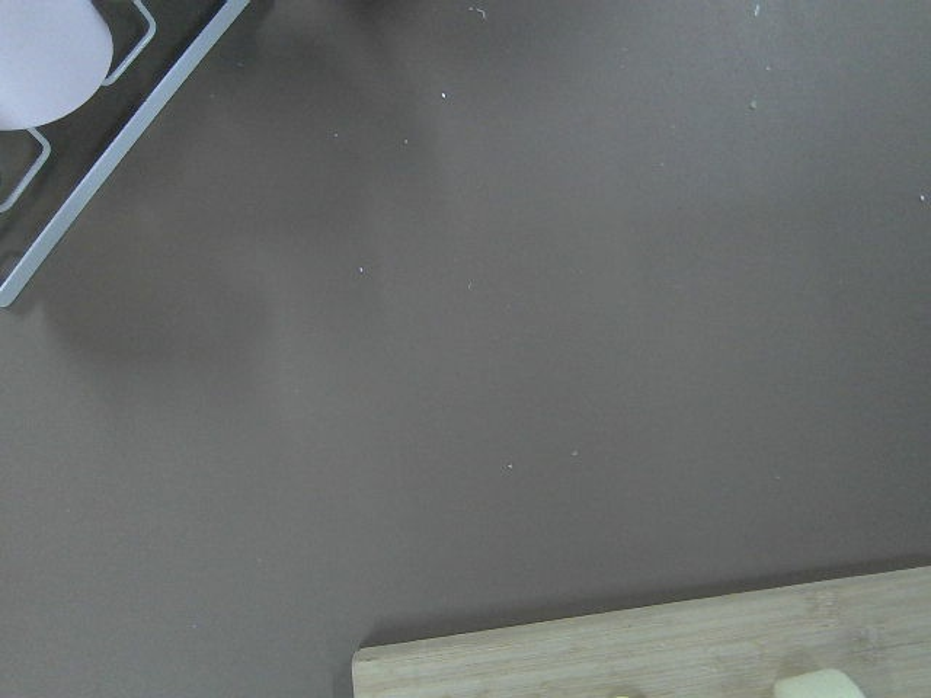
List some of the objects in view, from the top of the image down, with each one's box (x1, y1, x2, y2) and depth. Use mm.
1. metal wire rack: [0, 0, 249, 307], 360 mm
2. wooden cutting board: [352, 567, 931, 698], 353 mm

